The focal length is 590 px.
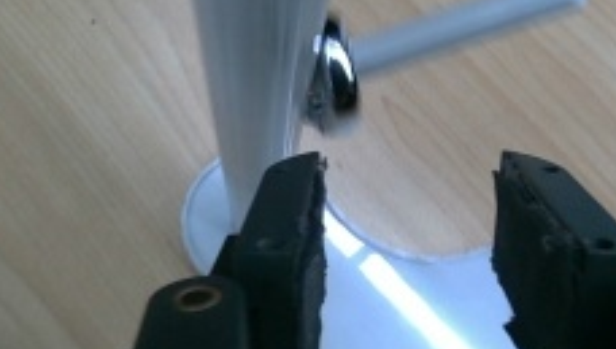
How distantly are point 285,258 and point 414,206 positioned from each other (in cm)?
18.4

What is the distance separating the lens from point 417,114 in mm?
264

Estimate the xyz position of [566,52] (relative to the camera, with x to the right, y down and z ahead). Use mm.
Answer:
(128, -60, 279)

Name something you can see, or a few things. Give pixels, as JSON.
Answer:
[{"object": "thin side peg", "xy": [466, 17]}]

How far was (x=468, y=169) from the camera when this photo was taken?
0.26m

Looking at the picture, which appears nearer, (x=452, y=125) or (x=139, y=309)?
(x=139, y=309)

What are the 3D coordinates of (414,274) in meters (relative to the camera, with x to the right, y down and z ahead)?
(0.043, 0.040, 0.232)

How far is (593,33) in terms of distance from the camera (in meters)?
0.28

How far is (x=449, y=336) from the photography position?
0.23 metres

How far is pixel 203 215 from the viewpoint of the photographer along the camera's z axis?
23.2cm

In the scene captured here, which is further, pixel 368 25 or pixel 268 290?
pixel 368 25

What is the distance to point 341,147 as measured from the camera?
0.842 ft

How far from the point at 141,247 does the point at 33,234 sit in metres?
0.04

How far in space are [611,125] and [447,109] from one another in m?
0.08

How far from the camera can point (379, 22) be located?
276mm

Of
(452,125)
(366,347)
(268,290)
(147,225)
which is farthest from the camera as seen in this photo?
(452,125)

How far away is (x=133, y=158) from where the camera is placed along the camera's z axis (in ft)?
0.82

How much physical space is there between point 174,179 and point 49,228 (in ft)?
0.17
